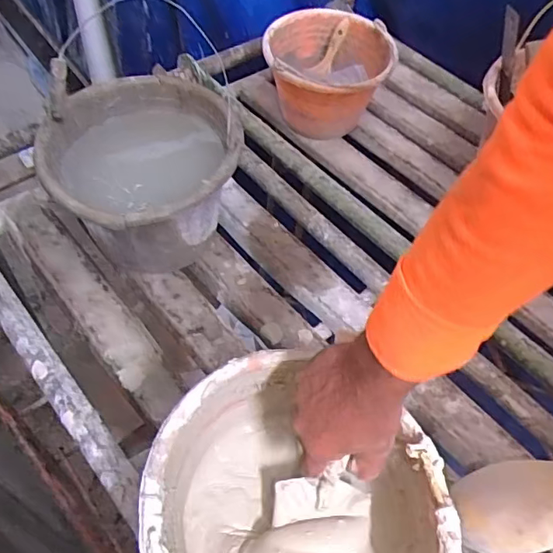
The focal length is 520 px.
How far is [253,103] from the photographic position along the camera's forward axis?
3.765ft

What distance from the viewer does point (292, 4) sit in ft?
5.411

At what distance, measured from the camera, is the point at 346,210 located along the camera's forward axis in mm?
966

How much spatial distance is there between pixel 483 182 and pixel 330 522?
0.370 m

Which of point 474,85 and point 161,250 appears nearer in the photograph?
point 161,250

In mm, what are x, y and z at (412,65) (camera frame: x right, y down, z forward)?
(328, -508, 1261)

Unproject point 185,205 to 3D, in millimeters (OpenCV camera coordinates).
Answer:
(-118, -92, 677)

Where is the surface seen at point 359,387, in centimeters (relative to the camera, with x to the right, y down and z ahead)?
(6.7, 9.1, 42.7)

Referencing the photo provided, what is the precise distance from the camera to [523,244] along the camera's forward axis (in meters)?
0.295

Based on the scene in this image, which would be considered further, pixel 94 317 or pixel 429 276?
pixel 94 317

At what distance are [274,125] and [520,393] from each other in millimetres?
708

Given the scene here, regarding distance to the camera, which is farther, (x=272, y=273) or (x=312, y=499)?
(x=272, y=273)

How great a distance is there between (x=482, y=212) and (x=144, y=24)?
2.213m

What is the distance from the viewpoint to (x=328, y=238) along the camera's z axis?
92.4cm

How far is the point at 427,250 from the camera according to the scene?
348 mm

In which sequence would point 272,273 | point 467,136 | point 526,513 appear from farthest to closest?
point 467,136 → point 272,273 → point 526,513

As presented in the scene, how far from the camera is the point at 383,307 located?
0.393 metres

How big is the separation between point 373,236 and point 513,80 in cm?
35.9

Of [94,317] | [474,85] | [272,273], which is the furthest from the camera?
[474,85]

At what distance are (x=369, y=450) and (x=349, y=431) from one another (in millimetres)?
28

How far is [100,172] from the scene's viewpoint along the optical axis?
2.587 feet

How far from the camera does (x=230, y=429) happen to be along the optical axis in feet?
1.905

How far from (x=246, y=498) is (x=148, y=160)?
0.495 meters
